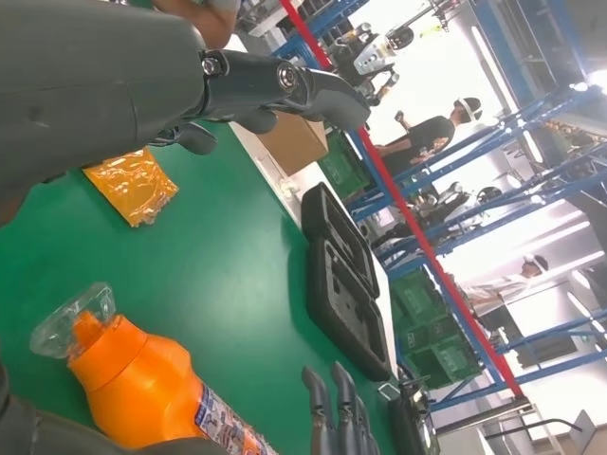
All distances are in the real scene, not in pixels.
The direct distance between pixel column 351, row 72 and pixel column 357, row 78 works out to 3.2 inches.
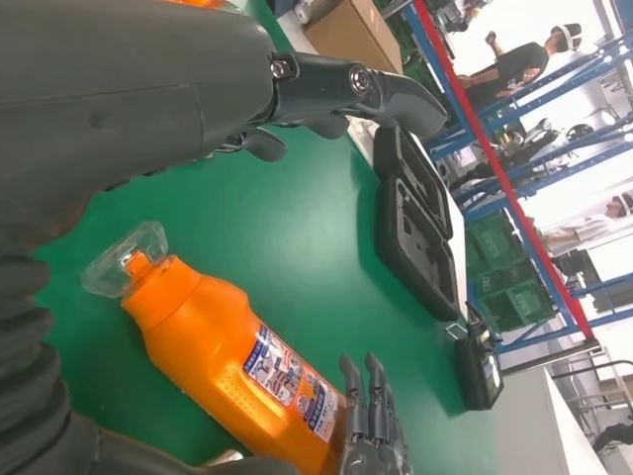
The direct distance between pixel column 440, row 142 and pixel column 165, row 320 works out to 114.1 inches.
